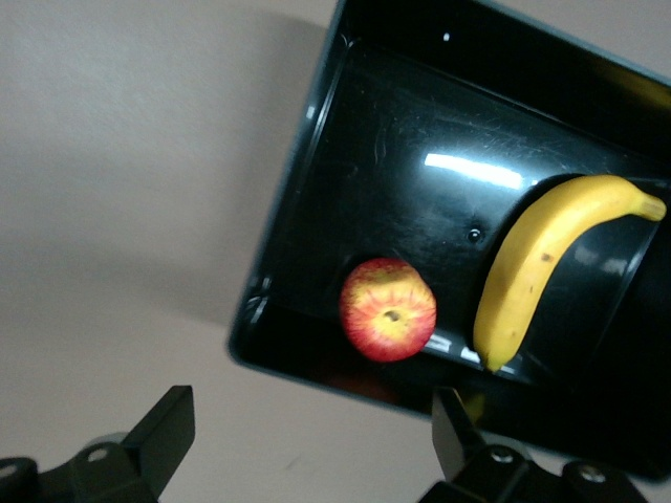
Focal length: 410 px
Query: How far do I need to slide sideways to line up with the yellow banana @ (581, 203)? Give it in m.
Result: Right: 0.192 metres
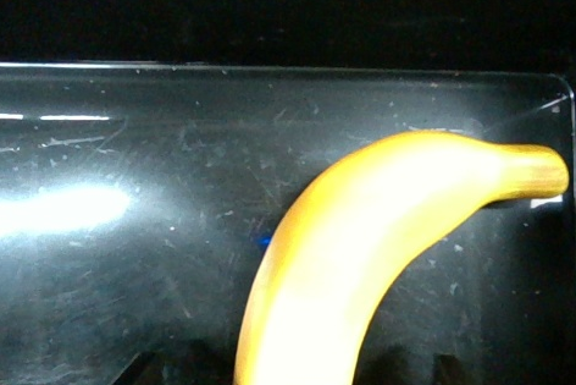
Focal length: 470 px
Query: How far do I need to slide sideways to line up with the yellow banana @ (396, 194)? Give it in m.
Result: Right: 0.030 metres
